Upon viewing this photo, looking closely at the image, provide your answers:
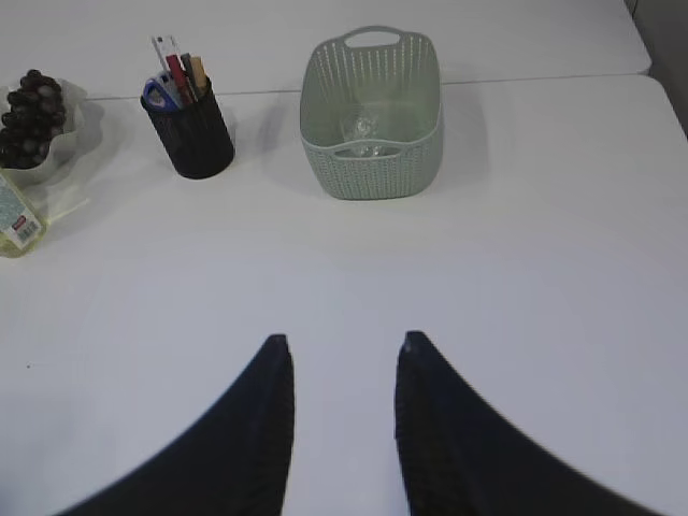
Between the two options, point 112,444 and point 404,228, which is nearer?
point 112,444

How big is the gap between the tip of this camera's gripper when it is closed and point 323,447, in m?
0.353

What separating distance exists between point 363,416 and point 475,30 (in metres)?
0.606

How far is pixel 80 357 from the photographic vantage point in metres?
0.525

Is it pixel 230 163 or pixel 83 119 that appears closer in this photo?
pixel 230 163

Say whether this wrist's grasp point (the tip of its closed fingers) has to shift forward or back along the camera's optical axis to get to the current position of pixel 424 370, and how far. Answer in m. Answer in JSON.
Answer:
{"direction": "back", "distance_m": 0.023}

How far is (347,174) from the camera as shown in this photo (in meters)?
0.567

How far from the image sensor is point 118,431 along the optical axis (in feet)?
1.546

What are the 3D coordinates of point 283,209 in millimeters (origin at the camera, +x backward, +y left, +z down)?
(-619, 74, -33)

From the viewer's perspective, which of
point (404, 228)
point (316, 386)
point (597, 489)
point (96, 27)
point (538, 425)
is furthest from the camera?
point (96, 27)

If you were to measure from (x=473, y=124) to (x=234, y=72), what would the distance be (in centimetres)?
37.9

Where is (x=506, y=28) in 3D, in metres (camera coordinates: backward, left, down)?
(-0.792, -0.239, -0.312)

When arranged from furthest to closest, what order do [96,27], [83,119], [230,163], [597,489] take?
[96,27] > [83,119] > [230,163] > [597,489]

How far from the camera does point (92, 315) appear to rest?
1.824 feet

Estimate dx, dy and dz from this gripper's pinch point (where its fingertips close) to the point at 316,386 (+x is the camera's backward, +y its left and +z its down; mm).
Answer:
(-354, 26, 109)

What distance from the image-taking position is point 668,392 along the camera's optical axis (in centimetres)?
43.4

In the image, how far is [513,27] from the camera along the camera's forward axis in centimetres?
79.2

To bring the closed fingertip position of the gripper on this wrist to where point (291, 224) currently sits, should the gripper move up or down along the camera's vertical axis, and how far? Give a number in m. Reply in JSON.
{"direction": "up", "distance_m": 0.041}

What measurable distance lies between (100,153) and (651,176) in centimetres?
68.8

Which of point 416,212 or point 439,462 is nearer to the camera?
point 439,462

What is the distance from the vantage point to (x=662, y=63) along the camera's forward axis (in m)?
0.761

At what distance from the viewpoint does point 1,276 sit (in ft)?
1.995

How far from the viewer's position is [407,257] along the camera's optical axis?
55.2 cm

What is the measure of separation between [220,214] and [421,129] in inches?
10.75

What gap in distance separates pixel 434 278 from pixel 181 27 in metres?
0.677

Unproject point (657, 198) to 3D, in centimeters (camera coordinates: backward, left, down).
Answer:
(-55.9, -32.7, -4.1)

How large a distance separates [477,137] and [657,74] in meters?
0.330
